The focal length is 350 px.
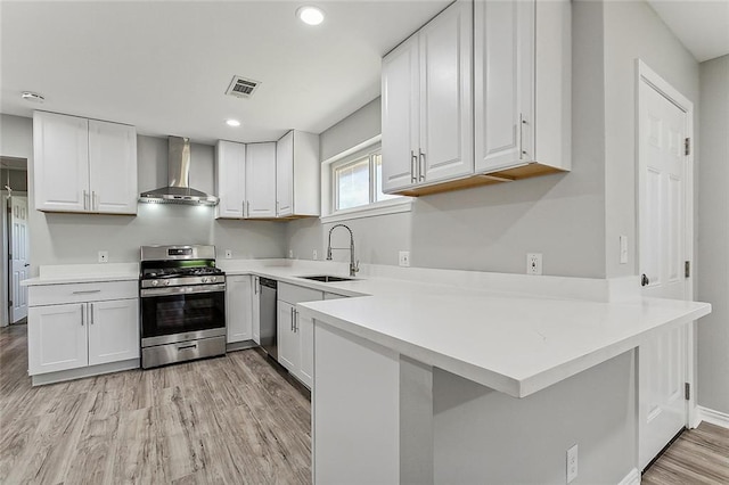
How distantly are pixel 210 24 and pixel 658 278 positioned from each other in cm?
289

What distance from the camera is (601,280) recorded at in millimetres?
1500

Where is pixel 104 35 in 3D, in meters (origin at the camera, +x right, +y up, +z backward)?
(-1.55, 1.23, -2.06)

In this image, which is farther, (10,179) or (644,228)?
(10,179)

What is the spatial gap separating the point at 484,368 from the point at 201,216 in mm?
4256

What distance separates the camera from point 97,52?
2230mm

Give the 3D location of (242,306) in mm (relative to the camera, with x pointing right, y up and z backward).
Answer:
(-1374, -722, -3875)

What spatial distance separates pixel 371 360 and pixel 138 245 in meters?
3.78

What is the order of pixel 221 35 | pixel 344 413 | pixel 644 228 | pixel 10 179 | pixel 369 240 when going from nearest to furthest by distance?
pixel 344 413, pixel 644 228, pixel 221 35, pixel 369 240, pixel 10 179

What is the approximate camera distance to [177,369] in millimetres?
3279

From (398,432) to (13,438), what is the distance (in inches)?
100

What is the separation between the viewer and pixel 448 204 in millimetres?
2256

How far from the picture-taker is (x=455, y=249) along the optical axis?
2.21m

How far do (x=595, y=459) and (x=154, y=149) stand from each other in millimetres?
4681

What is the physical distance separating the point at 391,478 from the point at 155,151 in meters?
4.25

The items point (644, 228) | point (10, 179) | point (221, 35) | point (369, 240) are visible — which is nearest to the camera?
point (644, 228)

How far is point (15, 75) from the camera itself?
8.26 ft

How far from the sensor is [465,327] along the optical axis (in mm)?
1067

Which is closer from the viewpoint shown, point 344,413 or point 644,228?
point 344,413

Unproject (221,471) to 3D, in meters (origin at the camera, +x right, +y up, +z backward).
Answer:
(-0.73, -1.18, -1.77)

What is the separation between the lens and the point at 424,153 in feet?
6.45

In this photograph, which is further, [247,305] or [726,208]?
[247,305]

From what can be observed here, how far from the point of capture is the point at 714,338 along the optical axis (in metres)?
2.21
